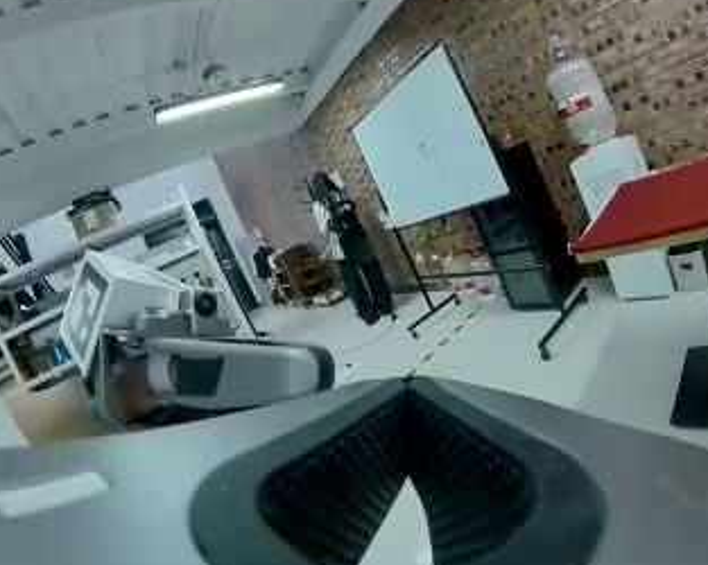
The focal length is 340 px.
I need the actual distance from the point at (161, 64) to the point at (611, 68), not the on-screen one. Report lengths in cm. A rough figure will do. ~336 centimeters
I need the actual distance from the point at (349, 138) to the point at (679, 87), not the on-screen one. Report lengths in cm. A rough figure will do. ~309 centimeters
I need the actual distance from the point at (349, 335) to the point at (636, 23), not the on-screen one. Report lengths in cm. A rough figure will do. ~328 centimeters
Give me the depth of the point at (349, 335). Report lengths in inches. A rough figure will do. ~134 inches
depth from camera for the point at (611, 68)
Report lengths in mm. ~1271 millimeters
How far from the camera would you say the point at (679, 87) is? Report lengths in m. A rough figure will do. ~1.04 meters
